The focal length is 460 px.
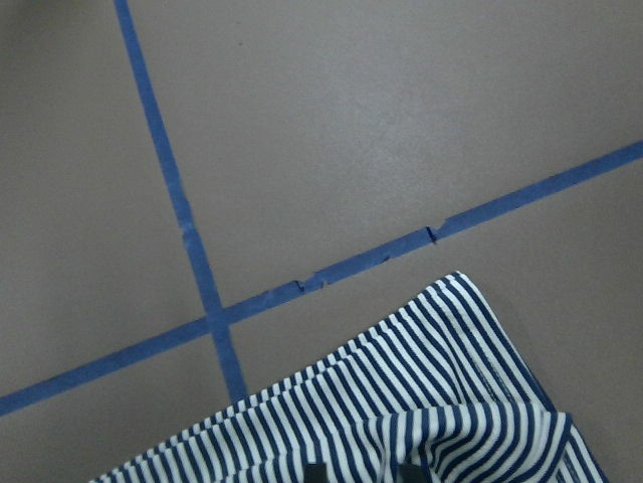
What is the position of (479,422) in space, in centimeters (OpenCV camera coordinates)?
(6.8, 7.9, 20.2)

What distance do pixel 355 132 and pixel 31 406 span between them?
23.6cm

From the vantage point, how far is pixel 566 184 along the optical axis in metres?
0.258

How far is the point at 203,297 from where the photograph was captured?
256 millimetres

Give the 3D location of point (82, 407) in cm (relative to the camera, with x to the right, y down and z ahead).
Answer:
(-12.4, 8.6, 23.9)

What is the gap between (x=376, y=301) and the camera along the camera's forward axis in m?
0.243

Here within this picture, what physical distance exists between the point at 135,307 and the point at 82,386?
4.7 cm

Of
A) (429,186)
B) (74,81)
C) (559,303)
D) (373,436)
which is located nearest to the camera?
(373,436)

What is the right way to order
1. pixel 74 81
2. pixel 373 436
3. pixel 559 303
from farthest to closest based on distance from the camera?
pixel 74 81, pixel 559 303, pixel 373 436

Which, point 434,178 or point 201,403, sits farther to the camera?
point 434,178

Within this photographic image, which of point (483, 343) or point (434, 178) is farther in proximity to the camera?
point (434, 178)

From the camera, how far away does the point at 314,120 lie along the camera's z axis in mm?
296

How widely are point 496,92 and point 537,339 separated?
153 millimetres

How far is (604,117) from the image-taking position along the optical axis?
0.273 meters

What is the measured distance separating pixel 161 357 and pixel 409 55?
241 millimetres

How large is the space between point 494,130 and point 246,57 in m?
0.174

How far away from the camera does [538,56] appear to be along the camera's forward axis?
29.6 centimetres

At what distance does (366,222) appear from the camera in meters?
0.262

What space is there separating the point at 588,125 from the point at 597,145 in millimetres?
14

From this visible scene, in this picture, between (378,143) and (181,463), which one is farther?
(378,143)

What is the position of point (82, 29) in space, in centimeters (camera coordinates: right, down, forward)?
(-18.4, -16.1, 35.5)

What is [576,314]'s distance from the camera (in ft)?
0.752

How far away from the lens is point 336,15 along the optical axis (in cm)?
33.1
